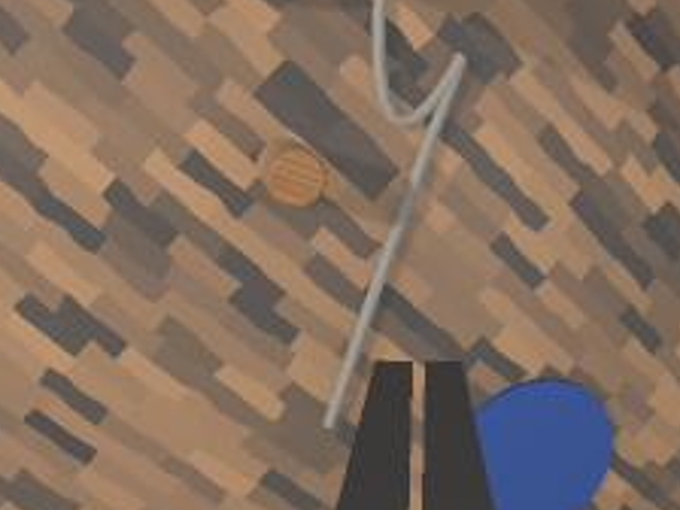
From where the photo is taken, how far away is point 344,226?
0.31 metres

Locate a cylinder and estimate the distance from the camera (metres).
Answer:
(292,174), 0.262 metres

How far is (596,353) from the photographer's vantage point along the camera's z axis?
35.3 centimetres

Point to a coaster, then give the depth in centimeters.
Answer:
(541, 453), 35.6 centimeters

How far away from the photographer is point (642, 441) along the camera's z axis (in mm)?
375

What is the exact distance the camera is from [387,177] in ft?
1.01

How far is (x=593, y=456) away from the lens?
0.36 meters

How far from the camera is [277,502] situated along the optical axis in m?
0.34
